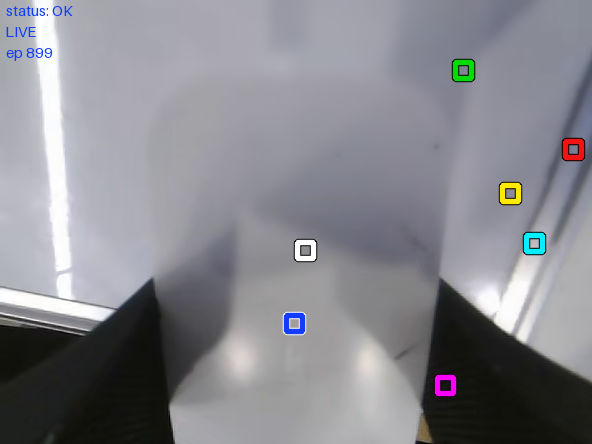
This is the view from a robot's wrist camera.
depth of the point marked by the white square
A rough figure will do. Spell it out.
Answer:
Ninety-seven millimetres.
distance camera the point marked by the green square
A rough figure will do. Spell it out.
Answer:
One hundred eighty millimetres.
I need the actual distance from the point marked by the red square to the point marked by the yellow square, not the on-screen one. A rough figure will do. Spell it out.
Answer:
Thirty millimetres.
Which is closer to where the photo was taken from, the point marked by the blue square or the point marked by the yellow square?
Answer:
The point marked by the blue square.
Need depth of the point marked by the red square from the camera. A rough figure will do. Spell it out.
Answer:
One hundred eighty-nine millimetres.
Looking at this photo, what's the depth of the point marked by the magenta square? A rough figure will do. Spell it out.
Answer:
Ninety-four millimetres.
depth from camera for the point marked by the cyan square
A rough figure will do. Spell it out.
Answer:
Two hundred ten millimetres.
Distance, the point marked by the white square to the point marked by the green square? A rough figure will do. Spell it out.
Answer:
One hundred twenty-two millimetres.
